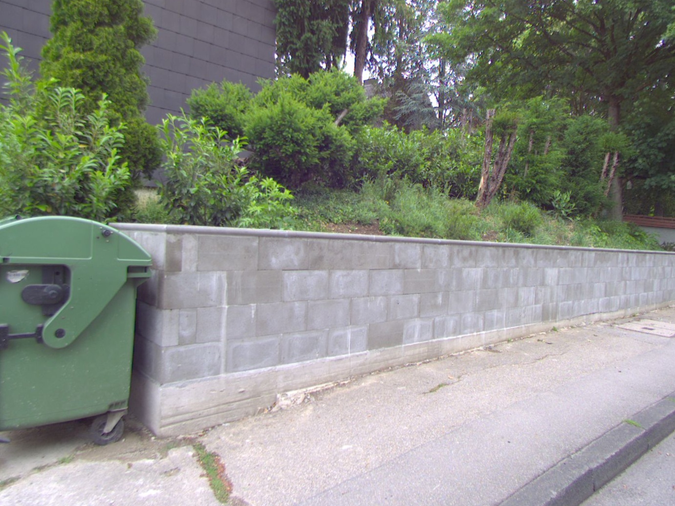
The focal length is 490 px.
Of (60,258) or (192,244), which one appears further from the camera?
(192,244)

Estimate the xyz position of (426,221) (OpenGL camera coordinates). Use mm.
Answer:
(1256, 427, -6793)

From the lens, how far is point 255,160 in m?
7.09

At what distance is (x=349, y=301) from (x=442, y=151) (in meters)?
7.68

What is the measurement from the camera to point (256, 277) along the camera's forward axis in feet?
12.4

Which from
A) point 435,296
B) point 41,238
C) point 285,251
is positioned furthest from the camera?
point 435,296

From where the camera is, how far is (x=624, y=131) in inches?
686

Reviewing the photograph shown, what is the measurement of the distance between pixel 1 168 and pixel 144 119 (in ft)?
4.96

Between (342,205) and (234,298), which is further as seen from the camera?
(342,205)

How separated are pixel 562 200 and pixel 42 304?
12855 millimetres

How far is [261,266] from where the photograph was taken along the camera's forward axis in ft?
12.5

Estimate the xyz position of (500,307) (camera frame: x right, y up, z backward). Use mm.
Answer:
(2047, -666, -6093)

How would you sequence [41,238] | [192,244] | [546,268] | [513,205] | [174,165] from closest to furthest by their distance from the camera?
[41,238]
[192,244]
[174,165]
[546,268]
[513,205]

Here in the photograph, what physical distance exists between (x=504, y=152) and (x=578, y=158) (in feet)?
13.9

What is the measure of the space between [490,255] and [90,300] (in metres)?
4.48

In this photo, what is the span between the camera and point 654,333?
7153 mm

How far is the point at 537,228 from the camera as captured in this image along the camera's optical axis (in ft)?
31.8

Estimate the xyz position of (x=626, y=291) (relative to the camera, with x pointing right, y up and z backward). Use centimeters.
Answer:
(526, -68, -884)

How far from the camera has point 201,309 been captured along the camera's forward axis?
137 inches

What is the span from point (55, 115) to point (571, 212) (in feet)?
41.4

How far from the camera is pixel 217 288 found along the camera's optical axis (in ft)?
11.7

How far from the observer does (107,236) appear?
3530 millimetres
